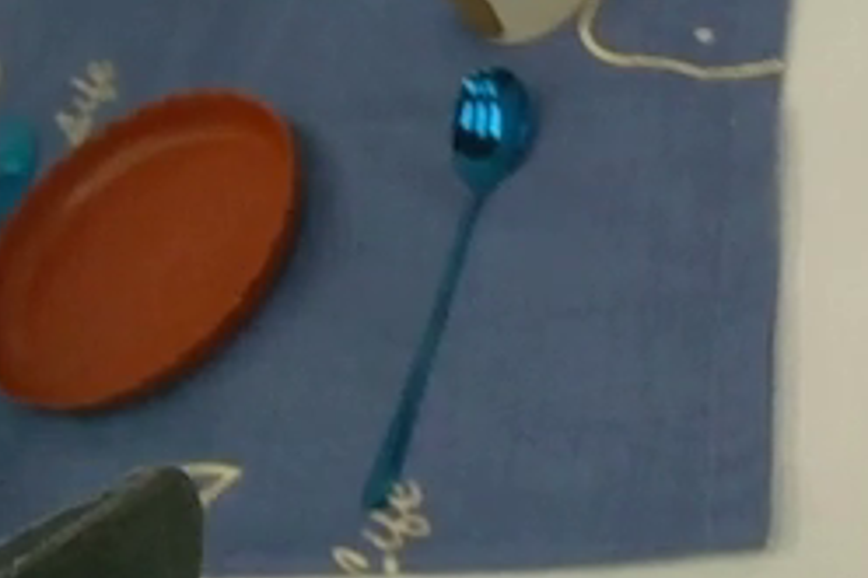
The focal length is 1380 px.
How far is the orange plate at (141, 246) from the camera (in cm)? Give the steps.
Physical size ≈ 17.6 cm
Edges: (2, 391), (277, 116)
Apparent size = √((277 - 2)² + (391 - 116)²) = 389 px
Depth = focal length · physical size / apparent size = 1380 · 17.6 / 389 = 62.4 cm
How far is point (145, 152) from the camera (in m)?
0.680
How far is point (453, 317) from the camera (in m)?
0.561
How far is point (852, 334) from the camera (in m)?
0.498
